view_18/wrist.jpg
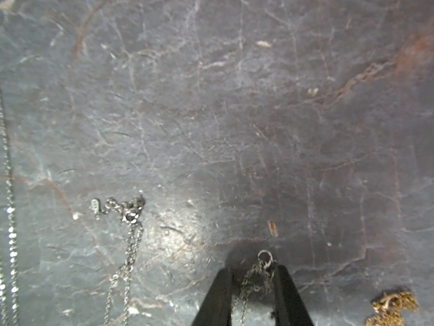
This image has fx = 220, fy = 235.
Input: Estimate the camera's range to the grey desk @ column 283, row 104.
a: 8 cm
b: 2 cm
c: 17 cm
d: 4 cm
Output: a
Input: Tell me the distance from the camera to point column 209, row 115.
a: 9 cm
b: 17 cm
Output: a
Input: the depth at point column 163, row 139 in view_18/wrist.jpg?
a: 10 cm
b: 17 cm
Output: a
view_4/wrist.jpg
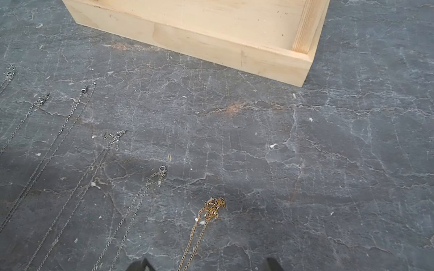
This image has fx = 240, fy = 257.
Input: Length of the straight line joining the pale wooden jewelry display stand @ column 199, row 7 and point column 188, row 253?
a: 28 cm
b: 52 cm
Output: a
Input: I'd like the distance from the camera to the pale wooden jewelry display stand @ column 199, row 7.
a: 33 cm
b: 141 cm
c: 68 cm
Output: a
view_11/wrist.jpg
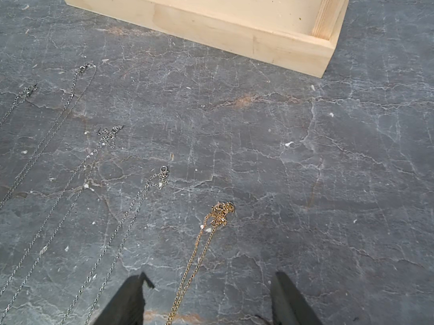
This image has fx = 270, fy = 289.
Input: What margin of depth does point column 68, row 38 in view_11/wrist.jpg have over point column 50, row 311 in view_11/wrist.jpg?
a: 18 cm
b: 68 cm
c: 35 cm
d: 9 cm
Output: d
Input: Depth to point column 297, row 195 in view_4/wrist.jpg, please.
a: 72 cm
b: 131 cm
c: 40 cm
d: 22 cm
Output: d
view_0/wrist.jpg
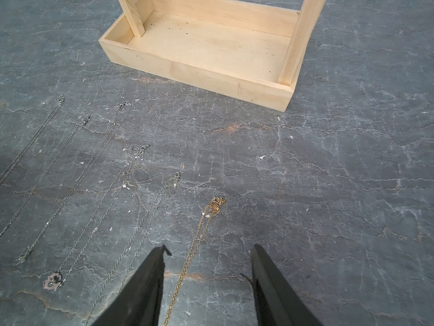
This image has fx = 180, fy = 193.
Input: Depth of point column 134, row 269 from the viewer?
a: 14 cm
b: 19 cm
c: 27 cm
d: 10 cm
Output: b
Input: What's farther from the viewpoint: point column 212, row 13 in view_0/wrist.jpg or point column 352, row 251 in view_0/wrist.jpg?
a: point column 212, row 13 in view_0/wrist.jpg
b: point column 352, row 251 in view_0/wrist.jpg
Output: a
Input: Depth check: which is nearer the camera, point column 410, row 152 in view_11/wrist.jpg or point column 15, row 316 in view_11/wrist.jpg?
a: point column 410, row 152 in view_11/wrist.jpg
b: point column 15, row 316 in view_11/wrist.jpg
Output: b
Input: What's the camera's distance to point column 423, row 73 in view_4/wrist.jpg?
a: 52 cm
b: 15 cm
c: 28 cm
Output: c
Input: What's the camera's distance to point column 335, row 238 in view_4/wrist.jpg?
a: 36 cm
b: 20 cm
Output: b
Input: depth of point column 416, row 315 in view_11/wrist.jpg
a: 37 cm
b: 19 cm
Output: b
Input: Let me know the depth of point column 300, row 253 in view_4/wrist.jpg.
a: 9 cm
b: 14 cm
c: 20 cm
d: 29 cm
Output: c
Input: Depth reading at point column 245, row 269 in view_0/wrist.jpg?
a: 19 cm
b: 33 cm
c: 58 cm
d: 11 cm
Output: a
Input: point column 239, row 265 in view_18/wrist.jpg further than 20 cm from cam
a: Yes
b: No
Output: b
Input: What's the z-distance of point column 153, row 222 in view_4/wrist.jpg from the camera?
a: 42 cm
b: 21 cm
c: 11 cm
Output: b
